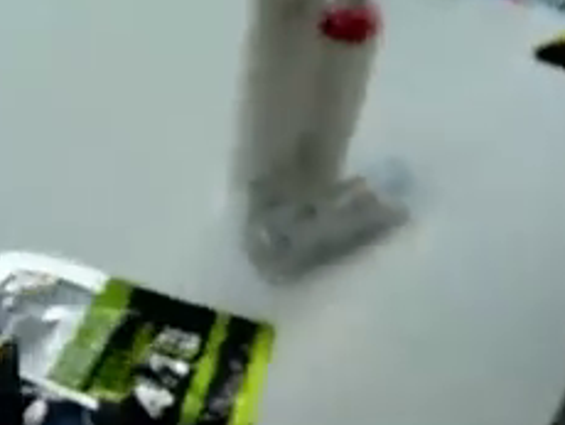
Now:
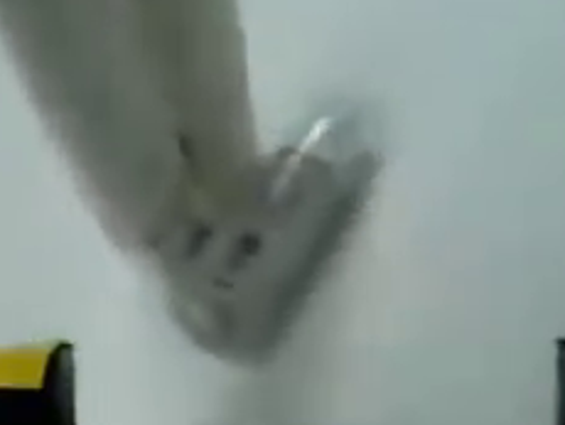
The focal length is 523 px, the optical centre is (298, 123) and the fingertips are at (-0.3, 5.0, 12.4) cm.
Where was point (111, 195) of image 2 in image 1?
[255, 142]
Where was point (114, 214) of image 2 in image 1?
[248, 155]
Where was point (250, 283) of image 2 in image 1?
[304, 233]
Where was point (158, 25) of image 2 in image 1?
[323, 71]
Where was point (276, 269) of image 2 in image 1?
[324, 233]
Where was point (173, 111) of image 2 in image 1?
[310, 123]
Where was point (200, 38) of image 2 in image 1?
[343, 90]
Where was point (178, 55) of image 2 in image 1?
[327, 93]
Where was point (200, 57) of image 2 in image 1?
[339, 101]
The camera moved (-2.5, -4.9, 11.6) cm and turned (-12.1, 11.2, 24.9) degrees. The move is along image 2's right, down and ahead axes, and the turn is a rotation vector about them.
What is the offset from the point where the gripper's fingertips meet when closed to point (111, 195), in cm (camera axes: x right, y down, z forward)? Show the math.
Same point in image 1: (255, 142)
Lens distortion: small
Corrected for the turn = (255, 142) rotated by (12.1, -11.2, -24.9) degrees = (139, 73)
Shift in y = 73 - 195 = -122 px
Pixels from centre = 73 - 123 = -50 px
Depth = (focal length · move down - pixels from centre · move ahead) / shift = (523 · (-4.9) - (-50) · 11.6) / (-122) = (-2562.7 - (-580)) / (-122) = -1982.7 / (-122) = 16.3 cm
Right of the camera ≈ -6.1 cm
Down from the camera ≈ 2.3 cm
Offset = (right, down, depth) - fingertips = (-6.1, 2.3, 16.3) - (-0.3, 5.0, 12.4) = (-5.8, -2.7, 3.9) cm
Between the fingers? no
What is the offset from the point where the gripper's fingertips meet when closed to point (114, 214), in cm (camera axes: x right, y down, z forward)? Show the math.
Same point in image 1: (248, 155)
Lens distortion: small
Corrected for the turn = (248, 155) rotated by (12.1, -11.2, -24.9) degrees = (139, 88)
Shift in y = 88 - 214 = -126 px
Pixels from centre = 88 - 123 = -35 px
Depth = (focal length · move down - pixels from centre · move ahead) / shift = (523 · (-4.9) - (-35) · 11.6) / (-126) = (-2562.7 - (-406)) / (-126) = -2156.7 / (-126) = 17.1 cm
Right of the camera ≈ -6.4 cm
Down from the camera ≈ 3.2 cm
Offset = (right, down, depth) - fingertips = (-6.4, 3.2, 17.1) - (-0.3, 5.0, 12.4) = (-6.1, -1.8, 4.7) cm
Between the fingers? no
